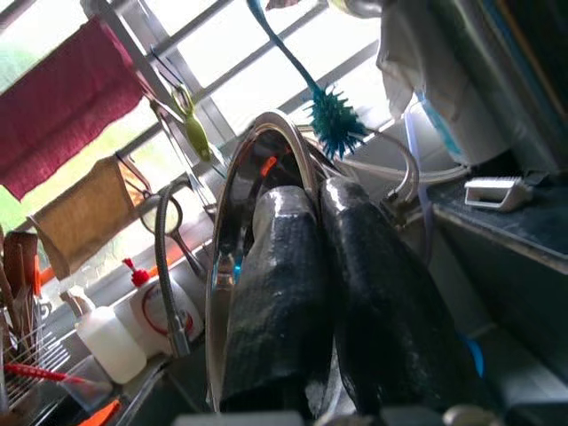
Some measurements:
quick q: pixel (492, 138) farther from cam than pixel (72, 39)? Yes or no?
Answer:
No
How far into the scene is the blue brush at (328, 112), counting from the camera, in mm?
Answer:
Approx. 421 mm
closer to camera: pixel (246, 159) or pixel (508, 42)?
Answer:
Pixel (246, 159)
310 mm: is pixel (240, 45) farther than that from the camera? Yes or no?
Answer:
Yes
